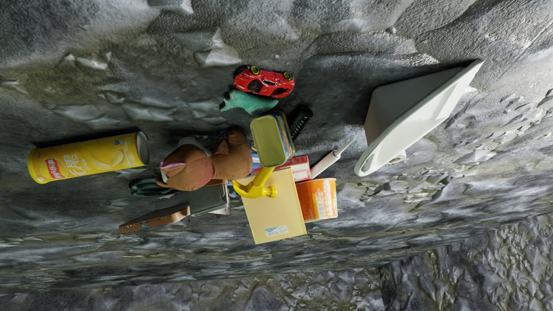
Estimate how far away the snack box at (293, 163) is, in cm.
103.3
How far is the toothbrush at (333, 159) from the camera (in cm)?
102.4
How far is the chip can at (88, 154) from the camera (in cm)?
77.8
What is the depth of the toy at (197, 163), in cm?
81.7
